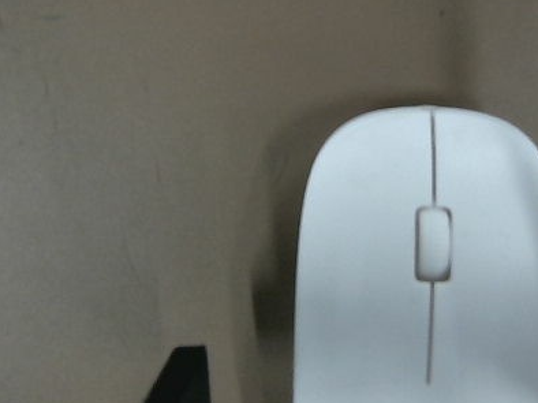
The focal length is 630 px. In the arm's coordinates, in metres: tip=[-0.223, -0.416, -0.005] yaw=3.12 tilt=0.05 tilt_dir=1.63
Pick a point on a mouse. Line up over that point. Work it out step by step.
Mouse: pixel (430, 264)
Going straight down, the gripper lands at: (397, 360)
Gap right in the image ≈ 0.006 m
Gap up in the image ≈ 0.033 m
Image right, in the arm's axes = (cos(yaw), sin(yaw)) = (cos(3.12), sin(3.12)) = (-1.000, 0.022)
Image up, in the arm's axes = (-sin(yaw), cos(yaw)) = (-0.022, -1.000)
Move = gap right × image right + gap up × image up = 0.006 × (-1.000, 0.022) + 0.033 × (-0.022, -1.000) = (-0.007, -0.033) m
New position = tip + move = (-0.223, -0.416) + (-0.007, -0.033) = (-0.230, -0.449) m
Distance to move = √((-0.007)² + (-0.033)²) = 0.034 m
Lined up before the move (within 0.02 m)? 0.034 ≥ 0.02, so no
